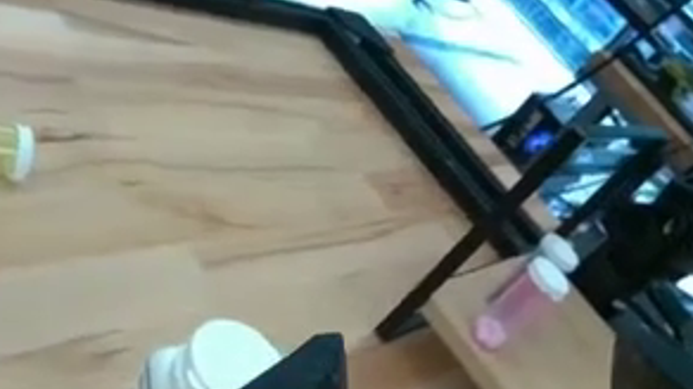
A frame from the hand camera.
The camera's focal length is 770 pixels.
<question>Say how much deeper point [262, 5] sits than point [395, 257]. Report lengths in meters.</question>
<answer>The gap is 0.130 m.</answer>
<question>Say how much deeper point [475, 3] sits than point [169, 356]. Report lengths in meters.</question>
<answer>The gap is 3.904 m.</answer>
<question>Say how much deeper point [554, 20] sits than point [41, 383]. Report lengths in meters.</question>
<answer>The gap is 3.616 m.</answer>
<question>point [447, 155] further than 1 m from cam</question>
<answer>no</answer>
